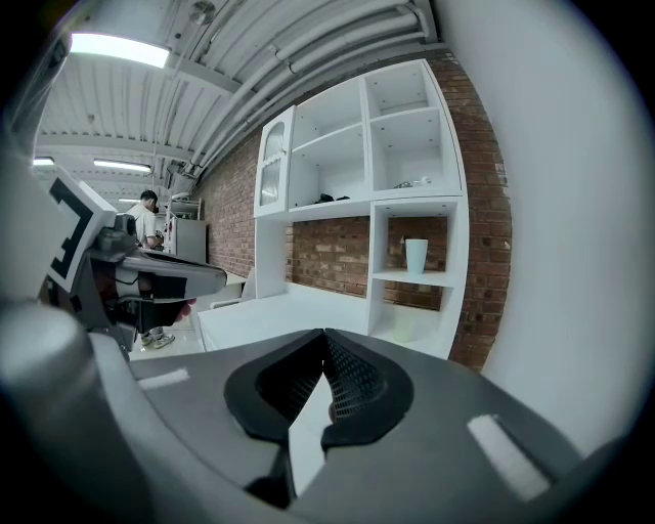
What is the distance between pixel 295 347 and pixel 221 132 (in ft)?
8.207

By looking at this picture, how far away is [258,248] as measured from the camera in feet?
2.986

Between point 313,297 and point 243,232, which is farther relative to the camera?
point 243,232

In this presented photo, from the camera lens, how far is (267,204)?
0.792 m

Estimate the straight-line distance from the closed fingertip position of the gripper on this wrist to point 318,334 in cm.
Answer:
0.7

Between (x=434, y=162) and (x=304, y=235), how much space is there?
88.9 cm

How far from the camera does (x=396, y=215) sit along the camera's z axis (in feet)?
2.050

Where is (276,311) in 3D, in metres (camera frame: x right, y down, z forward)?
(-0.262, 0.292, 0.766)

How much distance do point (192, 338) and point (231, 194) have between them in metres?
1.891

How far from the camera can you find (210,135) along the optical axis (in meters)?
1.366

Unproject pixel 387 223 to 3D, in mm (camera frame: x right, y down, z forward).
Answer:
(275, -148, 662)

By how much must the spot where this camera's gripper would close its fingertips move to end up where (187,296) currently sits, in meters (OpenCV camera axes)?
(-0.123, -0.016, 0.007)

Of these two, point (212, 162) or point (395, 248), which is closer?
point (395, 248)

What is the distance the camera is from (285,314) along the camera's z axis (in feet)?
2.431

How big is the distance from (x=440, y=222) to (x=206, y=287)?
2.769 feet

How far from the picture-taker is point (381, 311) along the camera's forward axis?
67.7cm

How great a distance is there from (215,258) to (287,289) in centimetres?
183.1

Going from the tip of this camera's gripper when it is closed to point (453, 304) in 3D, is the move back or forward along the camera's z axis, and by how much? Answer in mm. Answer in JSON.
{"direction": "forward", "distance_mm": 265}

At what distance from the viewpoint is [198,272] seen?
12.1cm

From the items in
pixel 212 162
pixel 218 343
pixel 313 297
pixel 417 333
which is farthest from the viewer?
pixel 212 162

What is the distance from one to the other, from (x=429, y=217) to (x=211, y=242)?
2921mm

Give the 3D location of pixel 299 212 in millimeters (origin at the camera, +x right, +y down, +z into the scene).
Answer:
(-132, -214, 727)

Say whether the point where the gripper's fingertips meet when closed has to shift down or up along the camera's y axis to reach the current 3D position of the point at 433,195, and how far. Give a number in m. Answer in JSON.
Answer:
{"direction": "up", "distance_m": 0.233}

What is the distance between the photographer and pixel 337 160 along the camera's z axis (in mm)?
777

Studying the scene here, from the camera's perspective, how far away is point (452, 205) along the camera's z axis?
38.4cm

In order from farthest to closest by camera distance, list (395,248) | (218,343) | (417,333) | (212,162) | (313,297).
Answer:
(212,162), (313,297), (395,248), (417,333), (218,343)

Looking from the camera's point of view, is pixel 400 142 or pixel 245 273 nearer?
pixel 400 142
